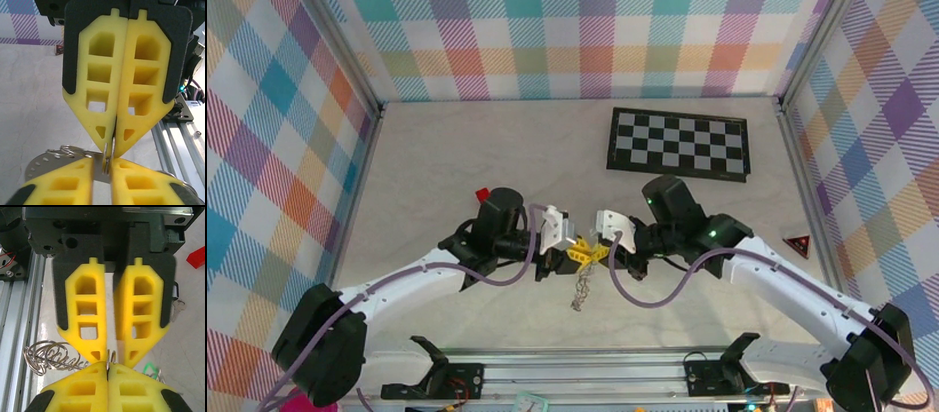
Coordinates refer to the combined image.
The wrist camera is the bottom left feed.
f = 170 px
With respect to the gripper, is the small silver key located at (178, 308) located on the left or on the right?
Right
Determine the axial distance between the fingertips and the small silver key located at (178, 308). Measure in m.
0.232 metres
